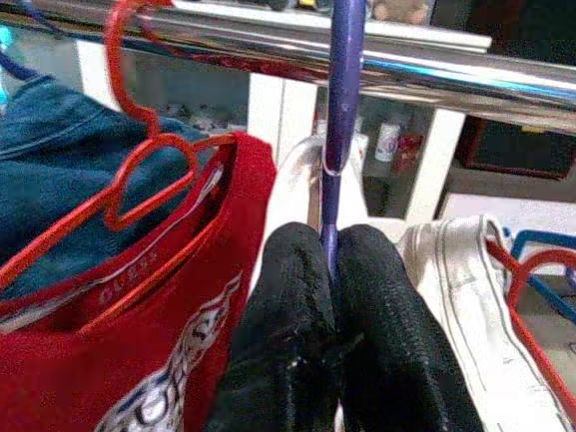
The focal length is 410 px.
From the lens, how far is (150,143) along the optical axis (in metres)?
0.220

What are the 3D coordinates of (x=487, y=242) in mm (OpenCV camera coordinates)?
(108, 14, 213)

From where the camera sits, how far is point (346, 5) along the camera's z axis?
7.0 centimetres

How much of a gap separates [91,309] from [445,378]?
198 mm

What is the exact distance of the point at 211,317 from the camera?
24.9cm

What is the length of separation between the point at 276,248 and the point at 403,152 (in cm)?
82.1

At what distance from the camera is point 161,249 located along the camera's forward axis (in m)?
0.237

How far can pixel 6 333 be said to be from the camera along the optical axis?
0.175m

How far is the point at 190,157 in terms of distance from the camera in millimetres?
250

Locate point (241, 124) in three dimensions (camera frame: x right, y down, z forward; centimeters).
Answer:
(-9.8, -19.3, 84.2)

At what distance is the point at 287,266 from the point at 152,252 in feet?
0.588

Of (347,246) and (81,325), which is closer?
(347,246)

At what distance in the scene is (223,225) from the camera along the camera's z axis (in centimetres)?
25.3

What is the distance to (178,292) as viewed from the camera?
0.754 ft

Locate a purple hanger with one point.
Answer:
(339, 96)

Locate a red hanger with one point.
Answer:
(118, 75)

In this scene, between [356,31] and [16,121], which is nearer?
[356,31]

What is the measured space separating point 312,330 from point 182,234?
19.8cm

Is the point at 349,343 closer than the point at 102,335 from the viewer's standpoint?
Yes
